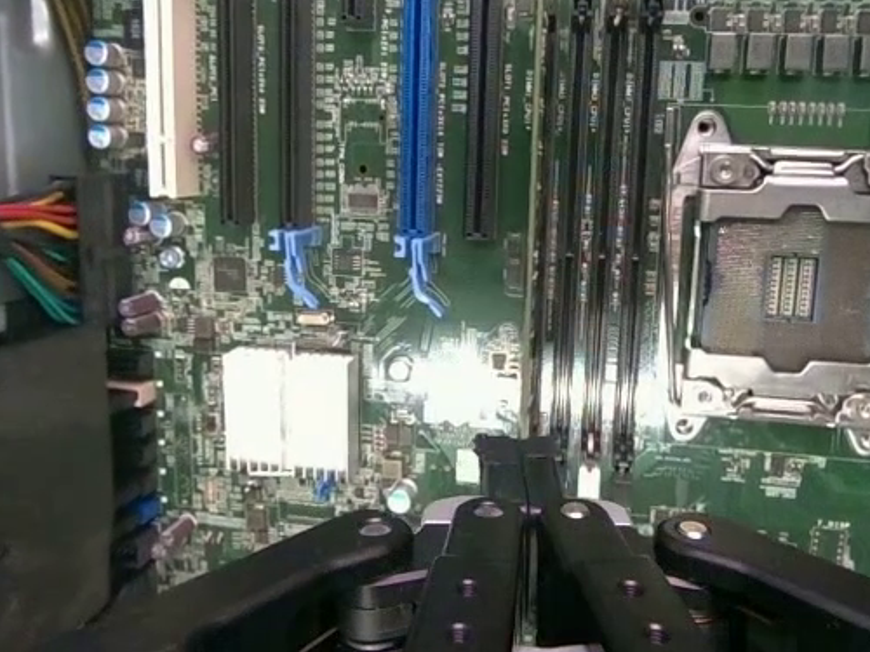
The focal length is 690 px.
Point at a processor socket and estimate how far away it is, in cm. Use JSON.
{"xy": [797, 247], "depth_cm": 20.6}
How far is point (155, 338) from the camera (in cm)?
24.5
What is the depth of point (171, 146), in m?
0.22
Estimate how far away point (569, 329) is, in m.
0.22
